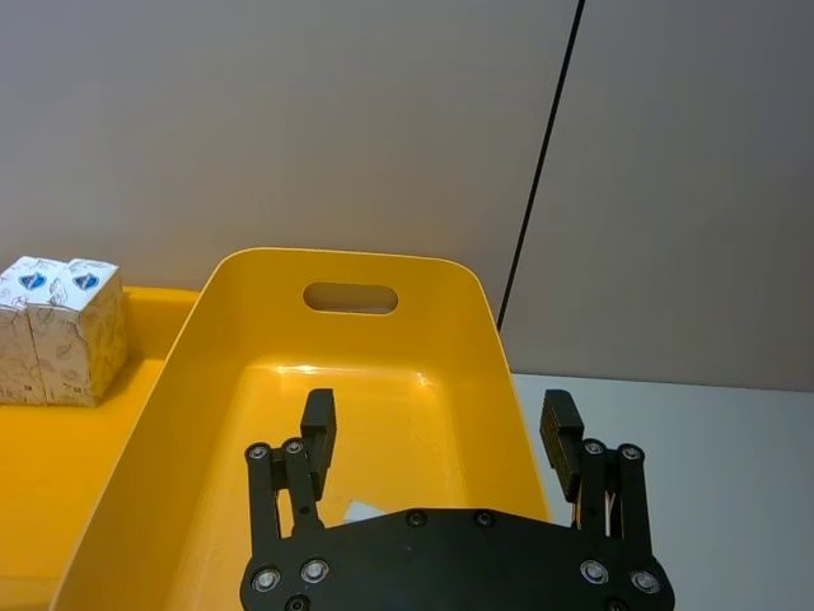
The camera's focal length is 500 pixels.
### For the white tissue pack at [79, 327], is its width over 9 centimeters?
No

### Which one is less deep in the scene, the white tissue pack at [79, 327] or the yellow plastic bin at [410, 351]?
The white tissue pack

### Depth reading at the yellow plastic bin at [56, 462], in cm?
35.3 centimeters

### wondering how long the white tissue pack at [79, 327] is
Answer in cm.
11.1 centimeters

